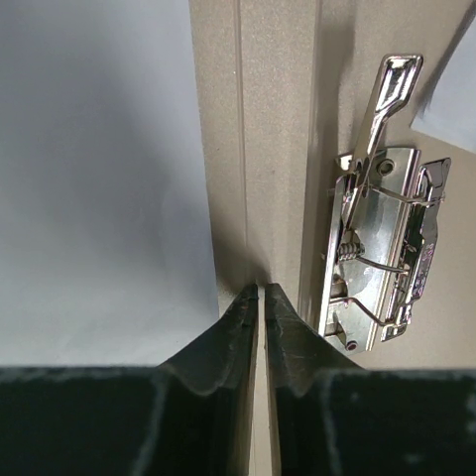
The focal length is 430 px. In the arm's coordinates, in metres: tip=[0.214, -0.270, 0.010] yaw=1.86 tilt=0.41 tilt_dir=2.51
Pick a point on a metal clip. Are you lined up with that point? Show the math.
Metal clip: pixel (390, 188)
Going straight down, the gripper lands at: (249, 293)
Gap right in the picture ≈ 0.041 m
Gap up in the picture ≈ 0.040 m
Picture right, in the arm's axes = (cos(yaw), sin(yaw)) = (cos(1.86), sin(1.86)) = (-0.285, 0.958)
Picture up, in the arm's axes = (-sin(yaw), cos(yaw)) = (-0.958, -0.285)
Move = gap right * picture right + gap up * picture up = 0.041 * (-0.285, 0.958) + 0.040 * (-0.958, -0.285) = (-0.050, 0.028) m
Target = tip + move = (0.214, -0.270) + (-0.050, 0.028) = (0.164, -0.242) m
Length of the move = sqrt((-0.050)^2 + 0.028^2) = 0.057 m
Lined up (within 0.02 m)? 0.057 >= 0.02, so no
